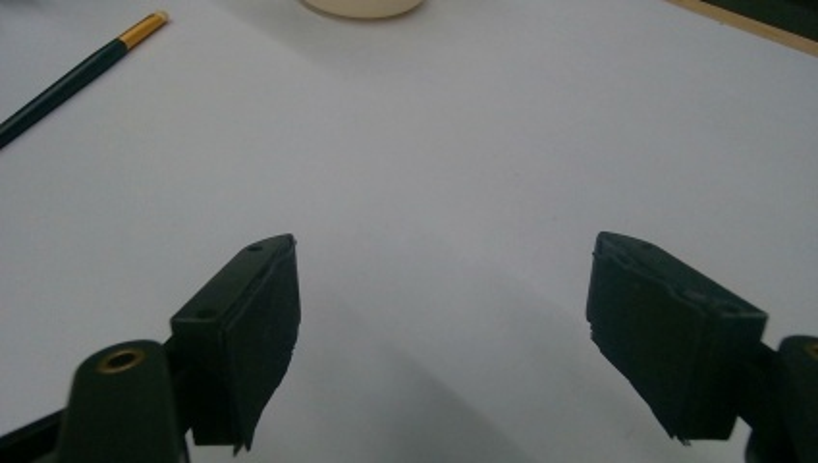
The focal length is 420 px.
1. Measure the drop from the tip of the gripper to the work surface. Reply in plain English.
I'd estimate 4.6 cm.
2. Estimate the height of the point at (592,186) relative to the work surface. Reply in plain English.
Its height is 0.0 cm.
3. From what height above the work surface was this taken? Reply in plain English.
It's 13.7 cm up.
